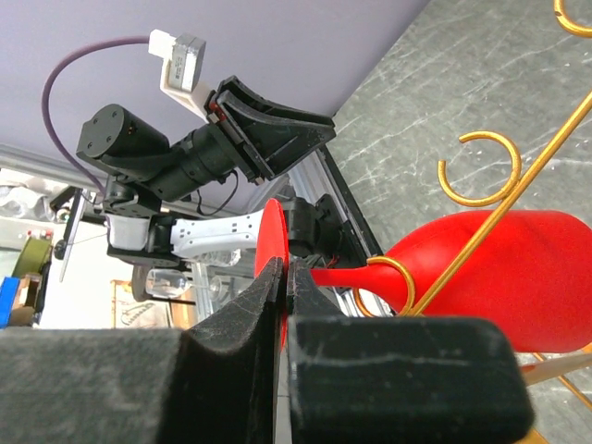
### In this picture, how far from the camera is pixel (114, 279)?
2355 millimeters

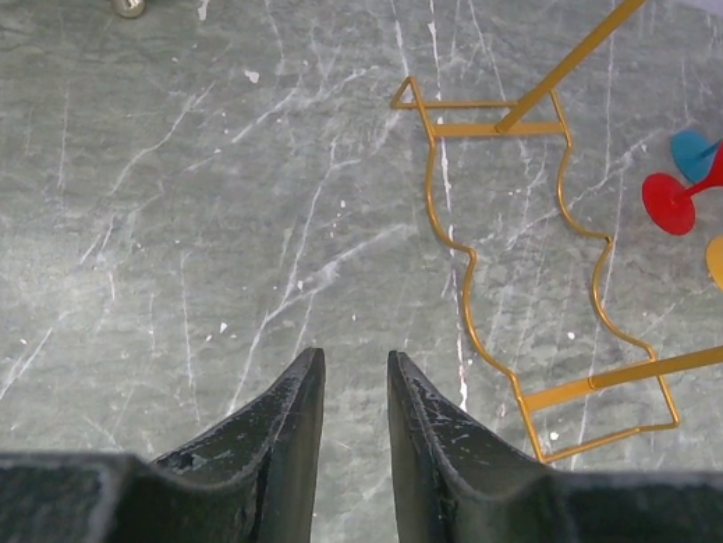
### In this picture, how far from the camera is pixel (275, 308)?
407 millimeters

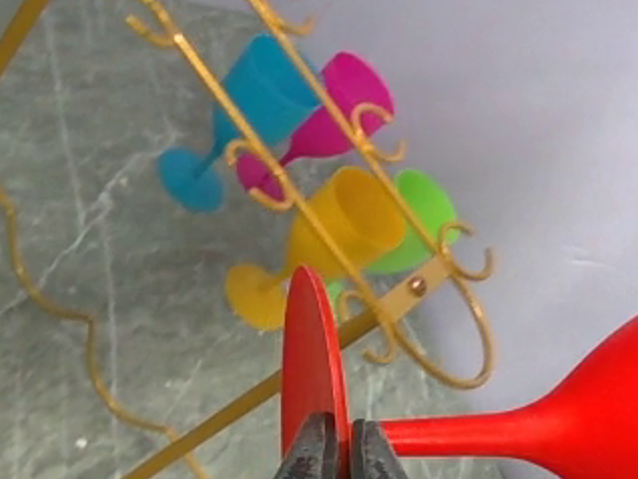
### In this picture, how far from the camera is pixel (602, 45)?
832 millimeters

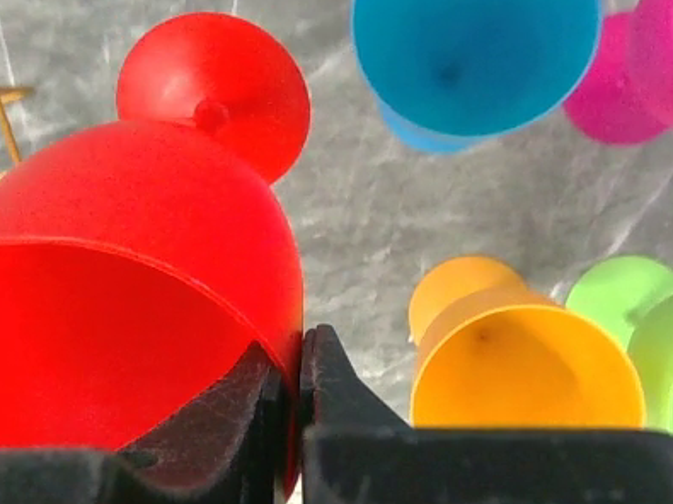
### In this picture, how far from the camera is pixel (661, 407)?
244 millimeters

